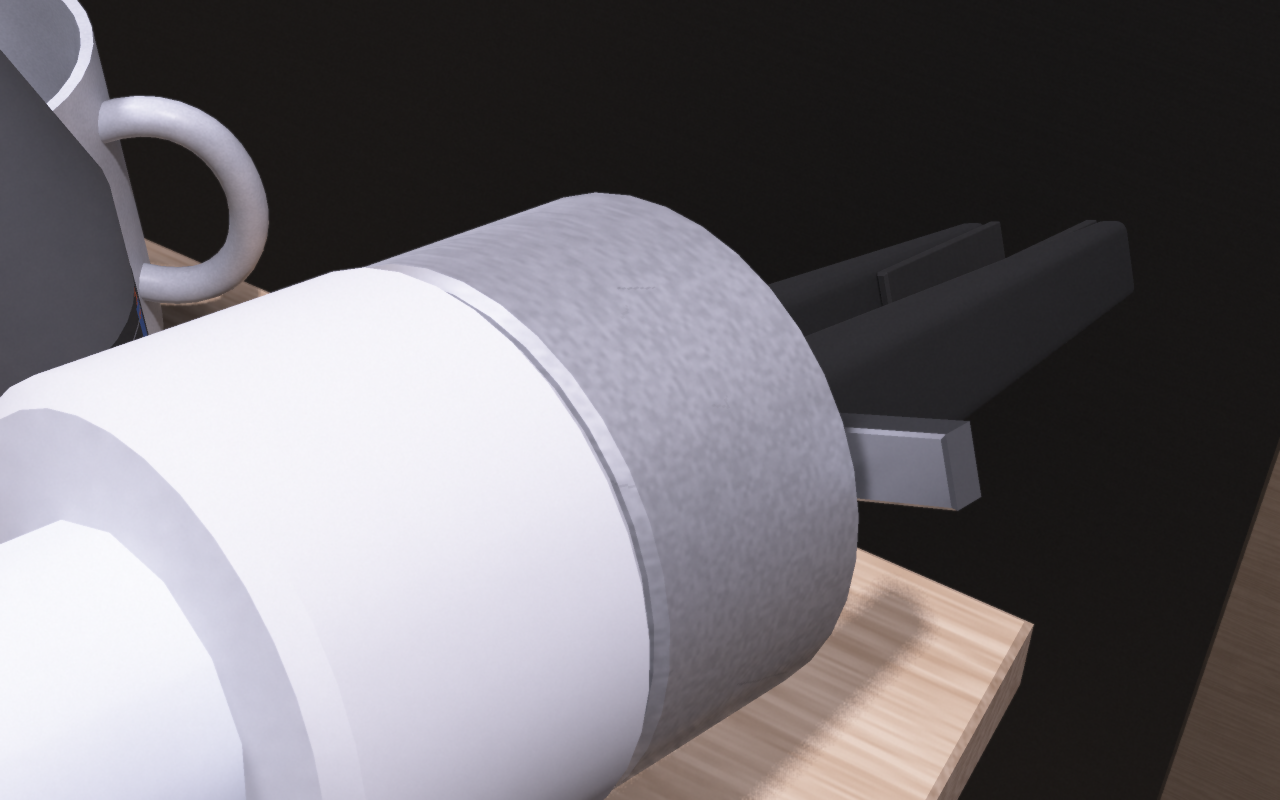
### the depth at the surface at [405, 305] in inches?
9.3

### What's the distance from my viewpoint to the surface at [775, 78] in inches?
36.2

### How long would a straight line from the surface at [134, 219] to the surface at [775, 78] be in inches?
16.9

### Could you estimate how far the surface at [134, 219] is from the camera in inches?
21.5

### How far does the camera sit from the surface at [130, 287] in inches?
16.6

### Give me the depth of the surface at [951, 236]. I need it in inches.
13.8

